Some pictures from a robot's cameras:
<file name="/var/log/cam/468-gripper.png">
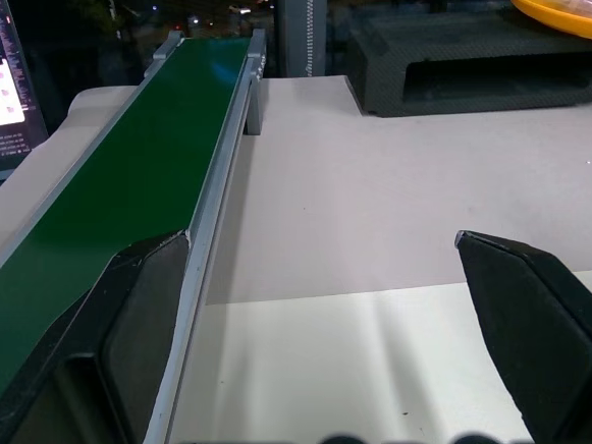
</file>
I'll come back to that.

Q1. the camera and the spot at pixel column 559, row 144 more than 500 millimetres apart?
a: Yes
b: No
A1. b

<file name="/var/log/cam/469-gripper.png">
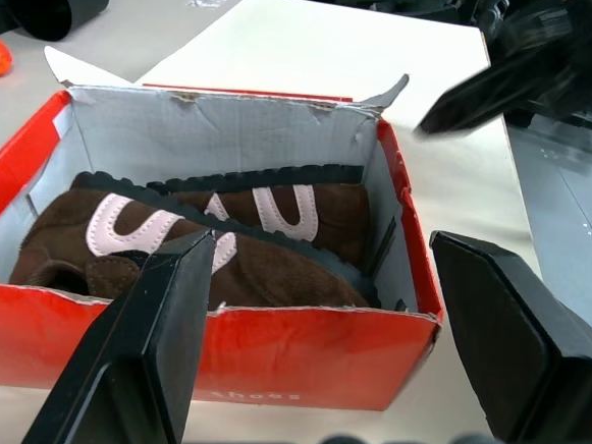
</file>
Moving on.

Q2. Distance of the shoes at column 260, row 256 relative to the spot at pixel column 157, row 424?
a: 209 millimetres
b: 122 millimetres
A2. b

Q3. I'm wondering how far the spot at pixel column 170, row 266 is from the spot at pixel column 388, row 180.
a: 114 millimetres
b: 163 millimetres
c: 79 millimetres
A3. b

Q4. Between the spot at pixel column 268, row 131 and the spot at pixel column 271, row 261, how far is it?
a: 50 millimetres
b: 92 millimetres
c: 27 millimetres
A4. b

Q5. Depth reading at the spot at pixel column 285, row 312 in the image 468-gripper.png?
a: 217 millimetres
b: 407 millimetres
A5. a

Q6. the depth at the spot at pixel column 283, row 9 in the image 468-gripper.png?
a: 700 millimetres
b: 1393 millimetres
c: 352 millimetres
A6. a

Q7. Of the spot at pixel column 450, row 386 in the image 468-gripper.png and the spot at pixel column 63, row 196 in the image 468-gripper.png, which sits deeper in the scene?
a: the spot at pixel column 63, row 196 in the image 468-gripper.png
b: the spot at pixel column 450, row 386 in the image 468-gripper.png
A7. a

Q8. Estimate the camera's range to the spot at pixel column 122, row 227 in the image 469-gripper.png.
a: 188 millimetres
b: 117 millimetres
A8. a

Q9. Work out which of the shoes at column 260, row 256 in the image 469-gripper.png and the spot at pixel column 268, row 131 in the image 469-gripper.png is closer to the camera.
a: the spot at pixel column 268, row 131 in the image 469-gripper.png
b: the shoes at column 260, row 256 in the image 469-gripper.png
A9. b

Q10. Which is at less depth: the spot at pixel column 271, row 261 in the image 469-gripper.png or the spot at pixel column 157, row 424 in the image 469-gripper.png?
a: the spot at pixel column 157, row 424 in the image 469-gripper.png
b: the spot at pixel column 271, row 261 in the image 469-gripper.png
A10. a

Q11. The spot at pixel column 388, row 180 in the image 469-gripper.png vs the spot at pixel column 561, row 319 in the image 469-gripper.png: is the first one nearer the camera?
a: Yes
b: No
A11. b

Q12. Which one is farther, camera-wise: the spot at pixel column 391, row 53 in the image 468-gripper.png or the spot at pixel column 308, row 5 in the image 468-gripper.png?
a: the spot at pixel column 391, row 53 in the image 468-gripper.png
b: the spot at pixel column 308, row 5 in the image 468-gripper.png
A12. b

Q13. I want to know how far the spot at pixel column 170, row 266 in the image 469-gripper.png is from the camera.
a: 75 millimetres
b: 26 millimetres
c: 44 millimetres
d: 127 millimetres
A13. a

